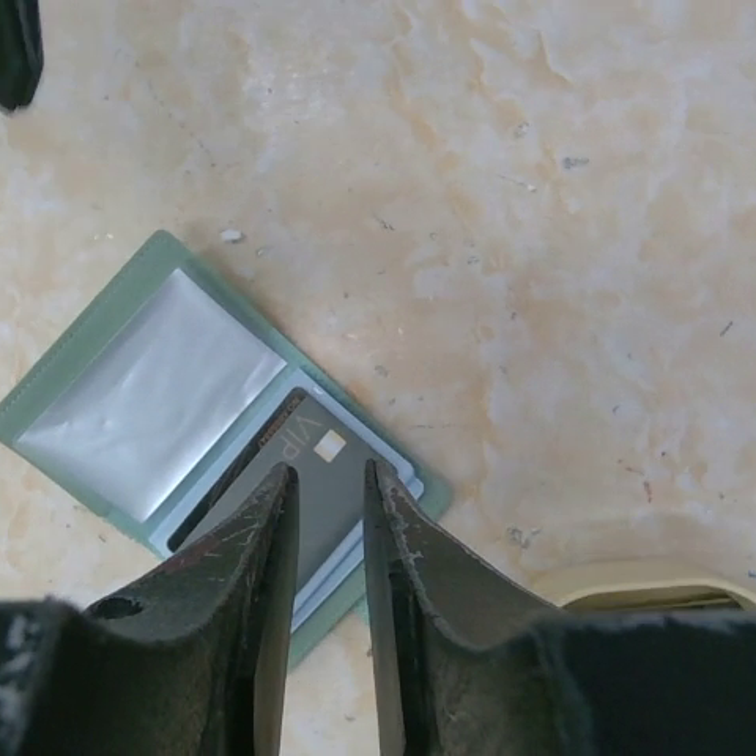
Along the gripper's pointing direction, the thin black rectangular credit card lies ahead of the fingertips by 7.8 cm.
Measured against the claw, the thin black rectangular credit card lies left.
